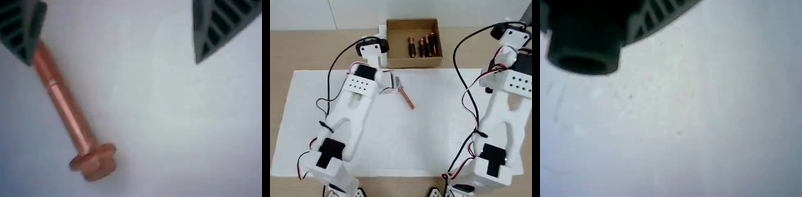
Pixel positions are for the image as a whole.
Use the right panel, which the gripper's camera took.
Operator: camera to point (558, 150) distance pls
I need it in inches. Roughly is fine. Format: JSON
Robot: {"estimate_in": 11}
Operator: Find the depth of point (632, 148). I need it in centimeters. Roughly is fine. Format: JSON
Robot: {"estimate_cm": 28}
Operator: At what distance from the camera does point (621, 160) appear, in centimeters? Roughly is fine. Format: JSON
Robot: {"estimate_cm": 28}
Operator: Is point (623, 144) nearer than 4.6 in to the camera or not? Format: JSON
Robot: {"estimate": false}
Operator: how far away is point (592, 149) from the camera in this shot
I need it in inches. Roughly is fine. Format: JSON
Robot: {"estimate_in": 11}
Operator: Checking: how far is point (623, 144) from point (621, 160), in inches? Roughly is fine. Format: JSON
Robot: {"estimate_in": 1}
